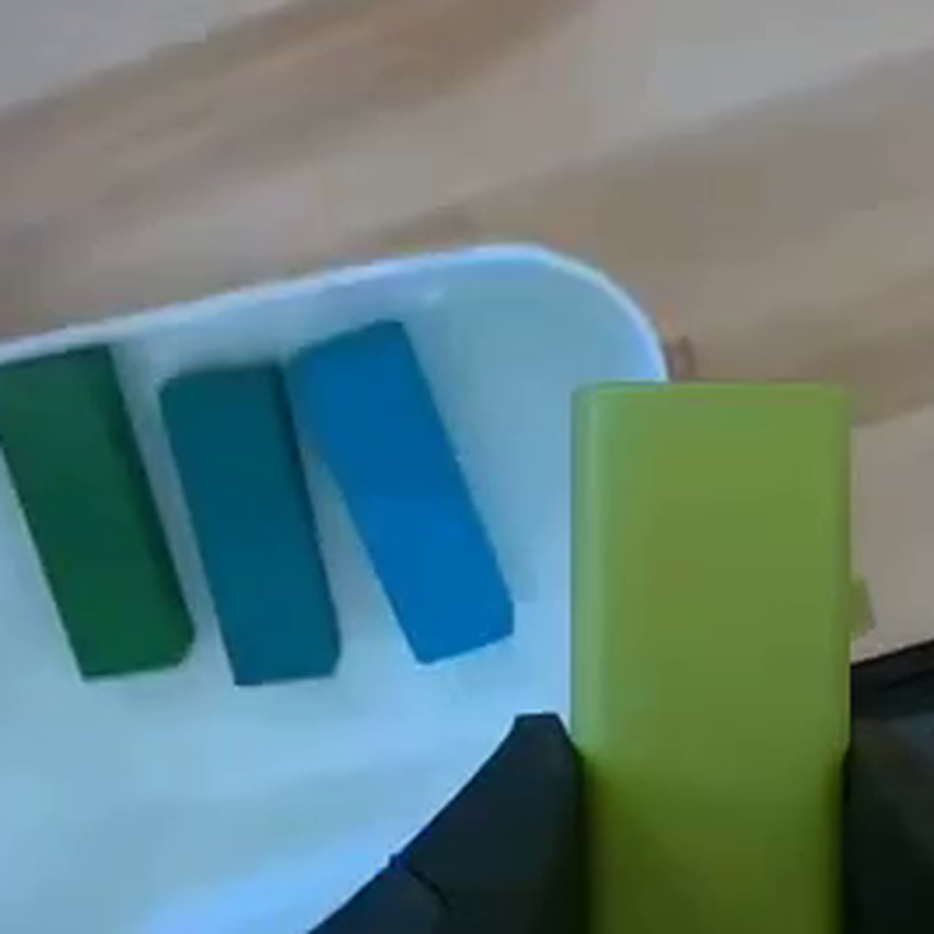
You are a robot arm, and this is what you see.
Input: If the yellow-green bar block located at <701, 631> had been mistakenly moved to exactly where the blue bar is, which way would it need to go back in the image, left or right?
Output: Right.
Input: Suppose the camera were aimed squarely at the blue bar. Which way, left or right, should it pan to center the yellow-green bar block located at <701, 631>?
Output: Right.
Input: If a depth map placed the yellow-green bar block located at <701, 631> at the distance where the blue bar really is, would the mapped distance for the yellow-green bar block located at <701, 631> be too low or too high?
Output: Too high.
